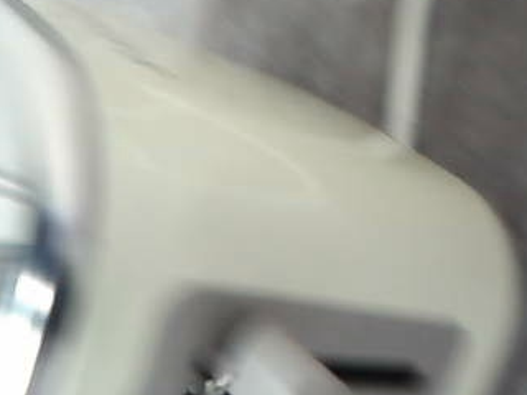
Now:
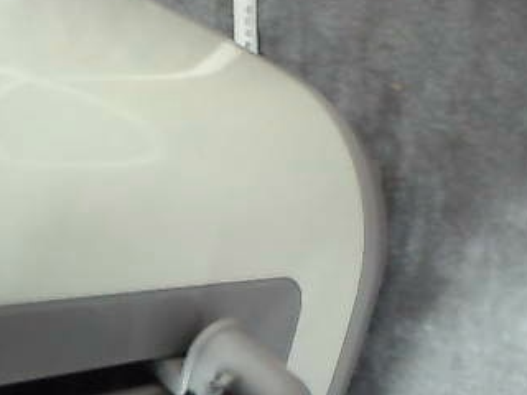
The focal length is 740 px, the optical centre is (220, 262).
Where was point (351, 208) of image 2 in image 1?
[504, 283]
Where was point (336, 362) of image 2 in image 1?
out of view
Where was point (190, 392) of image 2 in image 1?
on the gripper
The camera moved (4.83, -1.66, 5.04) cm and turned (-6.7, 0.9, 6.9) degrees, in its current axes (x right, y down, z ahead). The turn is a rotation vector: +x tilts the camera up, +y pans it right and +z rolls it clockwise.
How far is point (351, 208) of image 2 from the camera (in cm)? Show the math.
Match in image 1: (504, 283)
Lens distortion: small
With the camera's turn undone = (504, 283) rotated by (6.7, -0.9, -6.9) degrees = (488, 163)
Disparity in x = 488 - 351 = 137 px
Pixels from centre = 488 - 220 = 268 px
Depth = (focal length × move right - pixels from centre × move ahead) / disparity = (740 × 4.83 - 268 × 5.04) / 137 = (3574.2 - 1350.72) / 137 = 2223.48 / 137 = 16.2 cm
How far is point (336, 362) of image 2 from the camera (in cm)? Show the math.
Match in image 1: out of view, so can't triangulate
Depth by eye ≈ 17.6 cm
